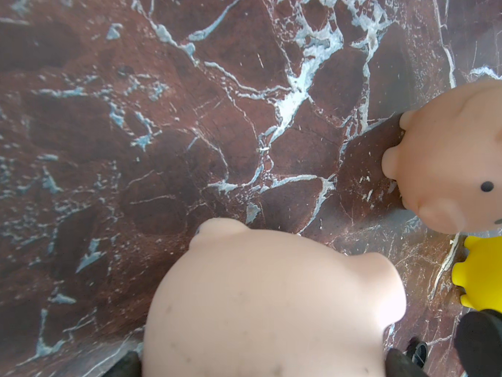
The darker peach-pink pig is the target. How far do I shift sideways and vertically to align? Roughly is fine. Say it as you would aloud.
fifteen centimetres right and five centimetres up
how far do the fingers have to go forward to get to the darker peach-pink pig
Roughly is fine. Say it as you would aloud.
eleven centimetres
